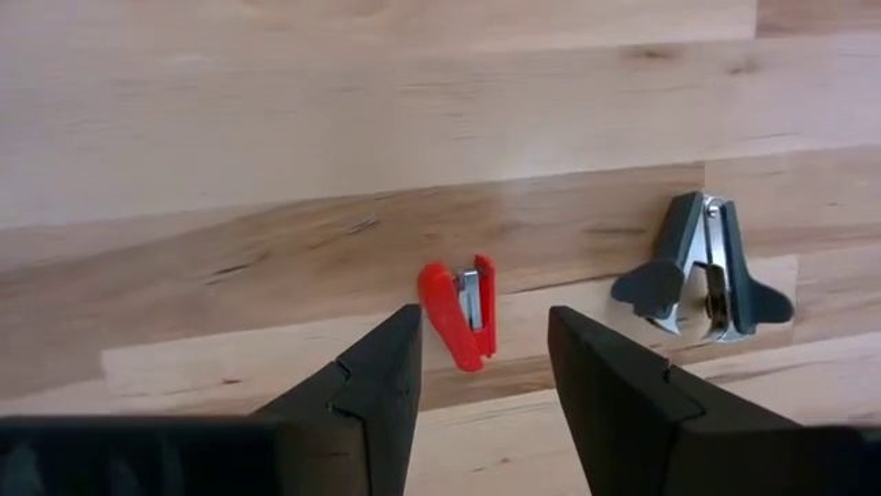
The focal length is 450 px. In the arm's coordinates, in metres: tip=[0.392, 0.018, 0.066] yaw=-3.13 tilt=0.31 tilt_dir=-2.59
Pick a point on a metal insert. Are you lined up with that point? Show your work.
Metal insert: pixel (470, 291)
Where the gripper would land: (436, 281)
Error right in the picture ≈ 0.013 m
Error up in the picture ≈ -0.005 m
Picture right, in the arm's axes = (cos(yaw), sin(yaw)) = (cos(-3.13), sin(-3.13)) = (-1.000, -0.012)
Picture up, in the arm's axes = (-sin(yaw), cos(yaw)) = (0.012, -1.000)
Move = error right · picture right + error up · picture up = 0.013 · (-1.000, -0.012) + (-0.005) · (0.012, -1.000) = (-0.013, 0.005) m
New position = tip + move = (0.392, 0.018) + (-0.013, 0.005) = (0.379, 0.023) m
Distance to move = √((-0.013)² + 0.005²) = 0.014 m
Lined up (within 0.02 m)? 0.014 < 0.02, so yes
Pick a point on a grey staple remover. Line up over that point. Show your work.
Grey staple remover: pixel (676, 241)
Where the gripper would land: (436, 281)
Error right in the picture ≈ 0.089 m
Error up in the picture ≈ 0.012 m
Picture right, in the arm's axes = (cos(yaw), sin(yaw)) = (cos(-3.13), sin(-3.13)) = (-1.000, -0.012)
Picture up, in the arm's axes = (-sin(yaw), cos(yaw)) = (0.012, -1.000)
Move = error right · picture right + error up · picture up = 0.089 · (-1.000, -0.012) + 0.012 · (0.012, -1.000) = (-0.089, -0.013) m
New position = tip + move = (0.392, 0.018) + (-0.089, -0.013) = (0.303, 0.005) m
Distance to move = √((-0.089)² + (-0.013)²) = 0.090 m
Already lined up (within 0.02 m)? 0.090 ≥ 0.02, so no
